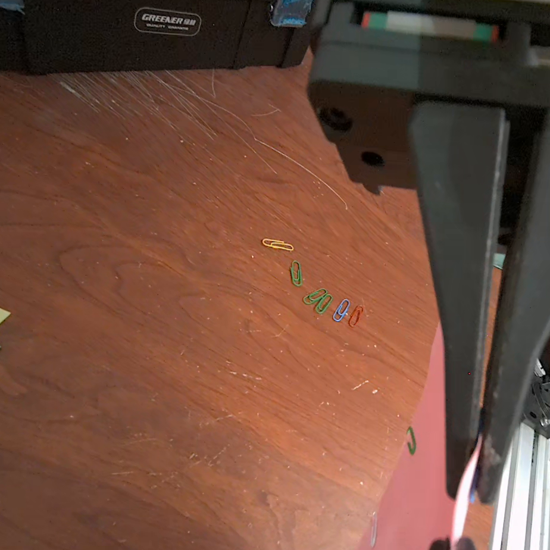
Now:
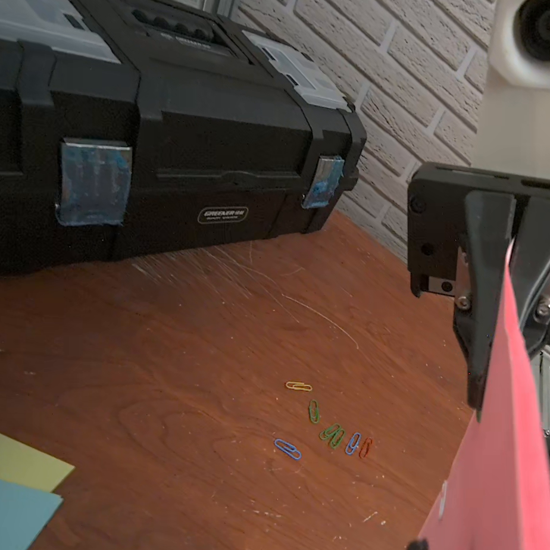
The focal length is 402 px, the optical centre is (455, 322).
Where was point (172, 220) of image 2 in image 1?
[98, 20]
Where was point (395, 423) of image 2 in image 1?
[389, 292]
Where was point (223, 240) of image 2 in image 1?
[176, 64]
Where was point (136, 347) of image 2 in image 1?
[74, 184]
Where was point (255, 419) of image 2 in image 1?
[227, 276]
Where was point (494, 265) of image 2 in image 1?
moved
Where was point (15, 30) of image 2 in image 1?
out of view
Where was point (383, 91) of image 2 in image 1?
out of view
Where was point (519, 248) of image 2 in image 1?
moved
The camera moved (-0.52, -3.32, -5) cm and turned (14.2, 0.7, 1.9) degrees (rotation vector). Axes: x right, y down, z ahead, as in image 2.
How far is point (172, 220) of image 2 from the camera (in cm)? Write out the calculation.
Match in image 1: (98, 20)
Lens distortion: small, but non-square pixels can throw off triangulation
Depth by eye ≈ 40.8 cm
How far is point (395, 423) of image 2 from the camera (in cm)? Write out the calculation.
Match in image 1: (389, 292)
Lens distortion: small, but non-square pixels can throw off triangulation
Depth by eye ≈ 48.6 cm
